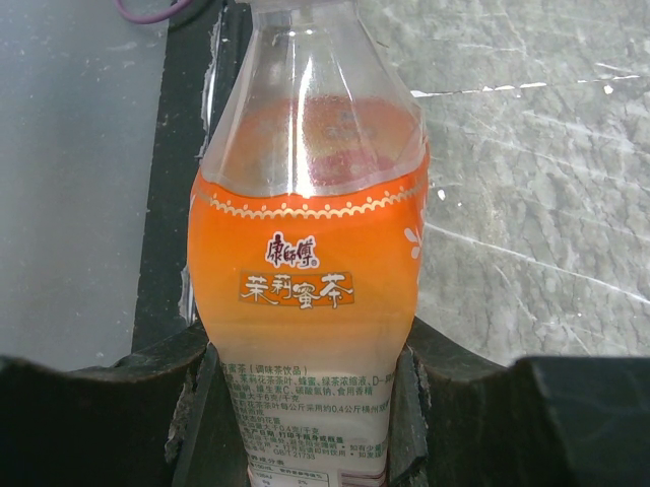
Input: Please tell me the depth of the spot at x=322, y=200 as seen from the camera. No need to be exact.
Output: 8 centimeters
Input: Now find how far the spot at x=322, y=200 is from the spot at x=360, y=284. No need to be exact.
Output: 2 centimeters
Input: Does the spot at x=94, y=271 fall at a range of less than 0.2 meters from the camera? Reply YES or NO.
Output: NO
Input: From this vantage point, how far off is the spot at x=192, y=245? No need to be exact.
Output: 9 centimeters
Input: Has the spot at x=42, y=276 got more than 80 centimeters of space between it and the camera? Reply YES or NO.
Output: NO
